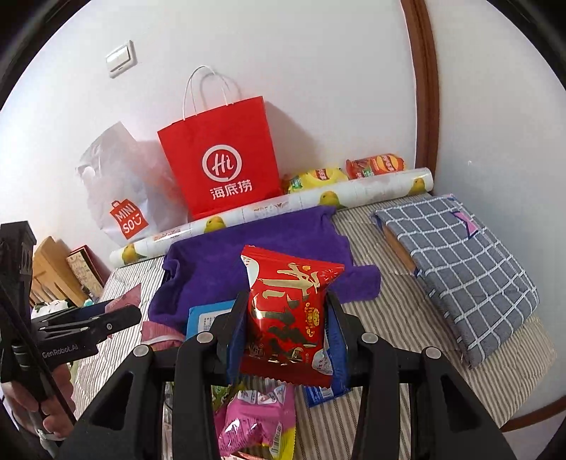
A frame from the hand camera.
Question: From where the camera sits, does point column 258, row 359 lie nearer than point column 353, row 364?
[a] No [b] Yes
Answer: a

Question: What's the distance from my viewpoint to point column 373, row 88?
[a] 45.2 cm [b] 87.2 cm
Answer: a

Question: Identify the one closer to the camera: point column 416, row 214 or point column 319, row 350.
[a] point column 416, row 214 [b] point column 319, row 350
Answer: b

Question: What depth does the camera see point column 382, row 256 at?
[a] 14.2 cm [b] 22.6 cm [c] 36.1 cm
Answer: c

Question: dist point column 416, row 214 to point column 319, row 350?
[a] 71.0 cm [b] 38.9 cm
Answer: b

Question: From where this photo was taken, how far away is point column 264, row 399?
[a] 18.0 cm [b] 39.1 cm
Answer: a

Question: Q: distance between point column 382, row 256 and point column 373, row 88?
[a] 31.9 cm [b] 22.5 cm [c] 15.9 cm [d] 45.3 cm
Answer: d

